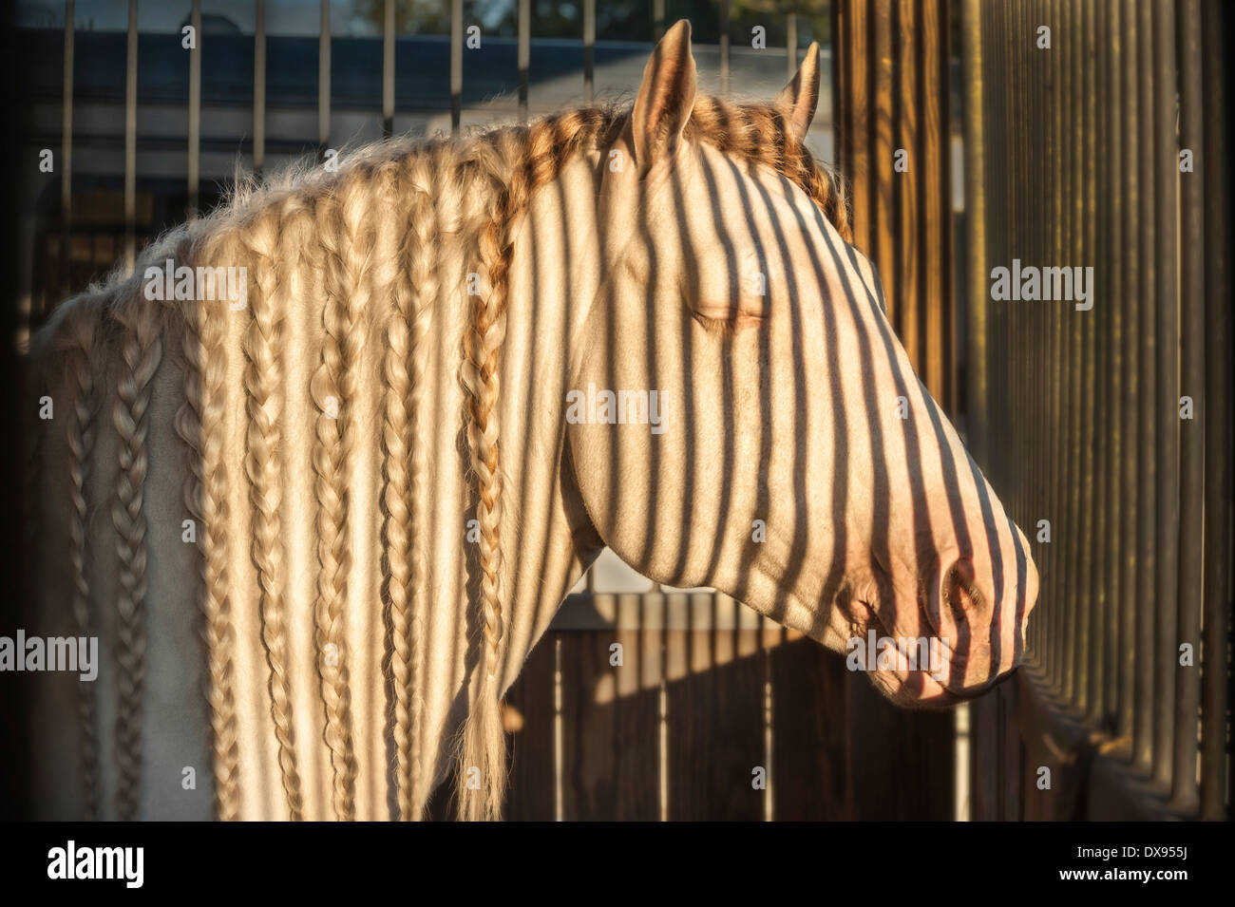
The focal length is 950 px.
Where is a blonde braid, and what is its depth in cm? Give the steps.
Location: (483, 415)
Opposite edges: (473, 820), (522, 128)
Apparent size = √((522 - 473)² + (820 - 128)²) = 694 px
True size ≈ 79.1 cm
Distance from the camera = focal length · true size / apparent size = 950 · 79.1 / 694 = 108.3 cm
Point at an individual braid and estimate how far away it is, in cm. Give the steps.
Location: (419, 342)
Opposite edges: (419, 816), (424, 149)
Apparent size = √((424 - 419)² + (816 - 149)²) = 667 px
True size ≈ 73.7 cm
Distance from the camera = focal length · true size / apparent size = 950 · 73.7 / 667 = 105.0 cm
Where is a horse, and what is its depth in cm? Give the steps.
Location: (480, 450)
Opposite edges: (35, 584), (894, 339)
Apparent size = √((894 - 35)² + (584 - 339)²) = 893 px
True size ≈ 99.5 cm
Distance from the camera = focal length · true size / apparent size = 950 · 99.5 / 893 = 105.9 cm
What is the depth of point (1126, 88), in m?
1.359
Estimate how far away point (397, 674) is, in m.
1.058
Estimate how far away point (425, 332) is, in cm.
103.7
